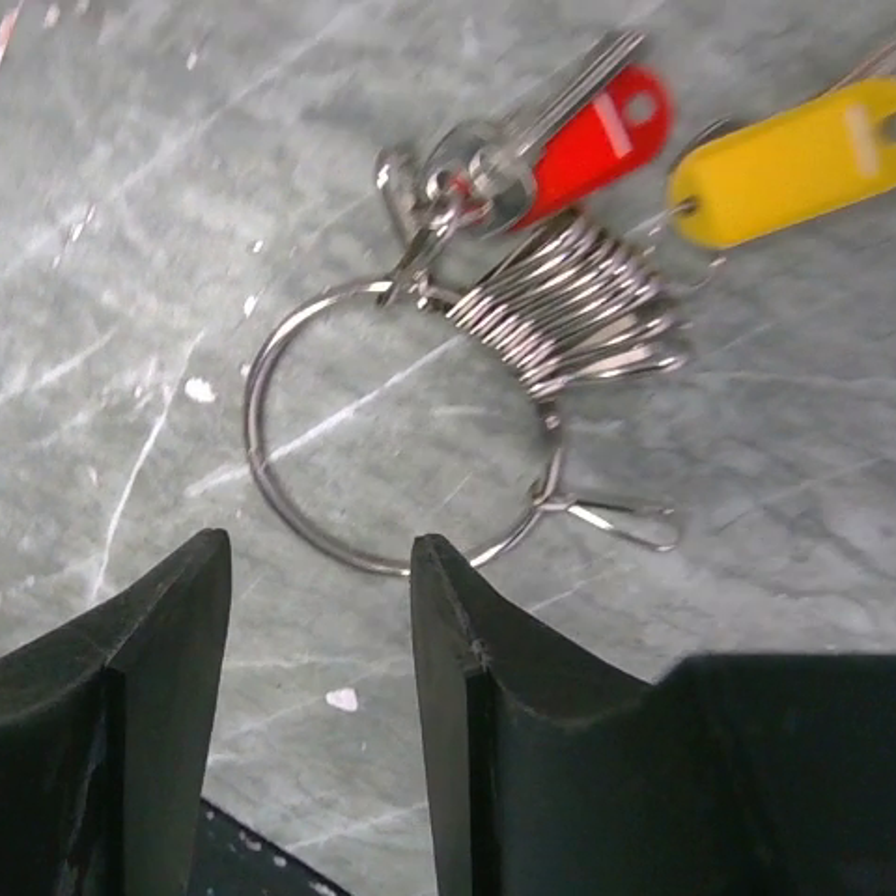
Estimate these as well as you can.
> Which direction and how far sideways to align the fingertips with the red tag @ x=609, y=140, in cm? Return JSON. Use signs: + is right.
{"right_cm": 6.0}
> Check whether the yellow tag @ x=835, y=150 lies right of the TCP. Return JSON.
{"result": true}
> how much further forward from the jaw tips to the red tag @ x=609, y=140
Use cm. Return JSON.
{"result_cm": 7.9}
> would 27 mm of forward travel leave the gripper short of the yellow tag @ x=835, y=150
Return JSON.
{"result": true}
